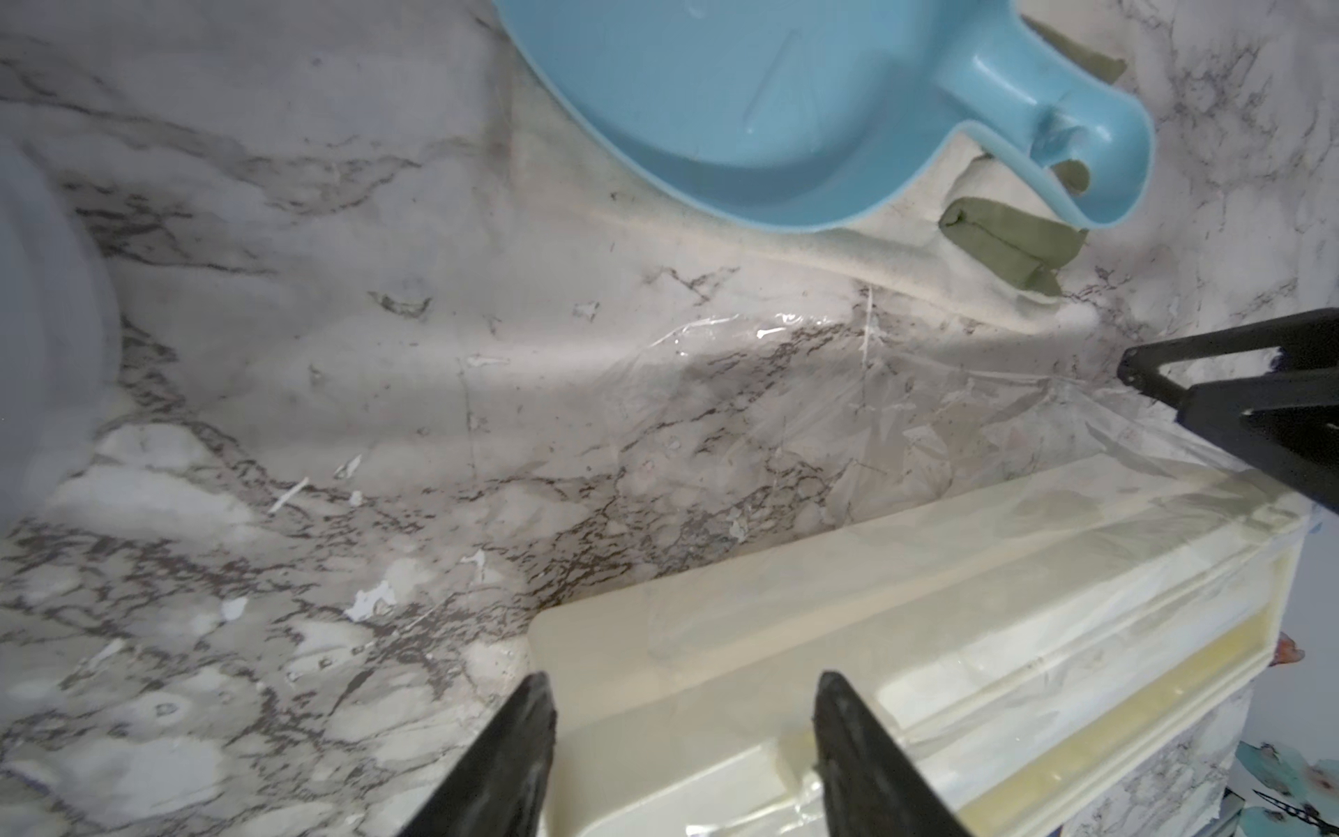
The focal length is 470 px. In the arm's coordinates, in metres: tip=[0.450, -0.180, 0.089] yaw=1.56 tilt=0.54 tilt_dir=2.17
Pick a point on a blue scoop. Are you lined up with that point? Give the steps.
Blue scoop: at (778, 109)
Where the gripper would land: (583, 553)
Gap right in the picture ≈ 0.062 m
Gap up in the picture ≈ 0.132 m
Picture right, in the arm's axes = (cos(yaw), sin(yaw)) = (cos(1.56), sin(1.56)) = (0.011, 1.000)
Picture up, in the arm's axes = (-sin(yaw), cos(yaw)) = (-1.000, 0.011)
Move = gap right × picture right + gap up × picture up = 0.062 × (0.011, 1.000) + 0.132 × (-1.000, 0.011) = (-0.131, 0.063) m
Goal = tip + move = (0.450, -0.180) + (-0.131, 0.063) = (0.319, -0.117) m
Distance to move = √((-0.131)² + 0.063²) = 0.145 m
Lined up (within 0.02 m)? 0.145 ≥ 0.02, so no
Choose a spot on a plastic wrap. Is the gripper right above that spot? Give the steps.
Plastic wrap: at (941, 455)
Where the gripper would land: (583, 553)
Gap right in the picture ≈ 0.174 m
Gap up in the picture ≈ 0.015 m
Picture right, in the arm's axes = (cos(yaw), sin(yaw)) = (cos(1.56), sin(1.56)) = (0.011, 1.000)
Picture up, in the arm's axes = (-sin(yaw), cos(yaw)) = (-1.000, 0.011)
Move = gap right × picture right + gap up × picture up = 0.174 × (0.011, 1.000) + 0.015 × (-1.000, 0.011) = (-0.013, 0.174) m
Goal = tip + move = (0.450, -0.180) + (-0.013, 0.174) = (0.437, -0.006) m
Distance to move = √((-0.013)² + 0.174²) = 0.174 m
Lined up (within 0.02 m)? 0.174 ≥ 0.02, so no
